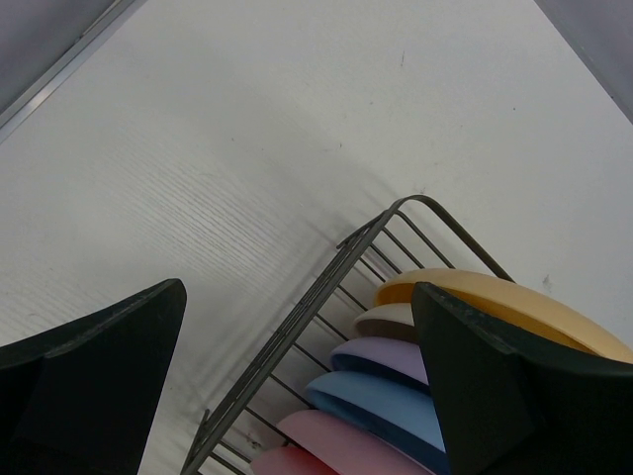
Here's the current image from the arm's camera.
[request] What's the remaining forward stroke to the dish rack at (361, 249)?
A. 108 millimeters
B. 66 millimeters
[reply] B.
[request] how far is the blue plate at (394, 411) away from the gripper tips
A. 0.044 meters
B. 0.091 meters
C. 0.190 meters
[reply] B.
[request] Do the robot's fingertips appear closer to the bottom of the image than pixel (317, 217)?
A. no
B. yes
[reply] B.
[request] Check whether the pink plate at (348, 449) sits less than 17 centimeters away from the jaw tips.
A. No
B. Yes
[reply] B.
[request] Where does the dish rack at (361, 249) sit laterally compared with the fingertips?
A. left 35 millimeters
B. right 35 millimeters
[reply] B.
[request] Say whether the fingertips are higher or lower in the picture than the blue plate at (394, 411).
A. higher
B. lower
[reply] A.
